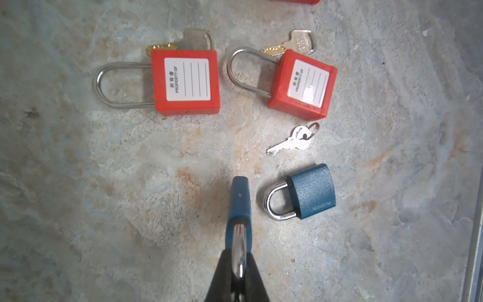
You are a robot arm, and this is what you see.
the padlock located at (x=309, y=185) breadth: 37 mm
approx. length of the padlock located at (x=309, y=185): 63 mm
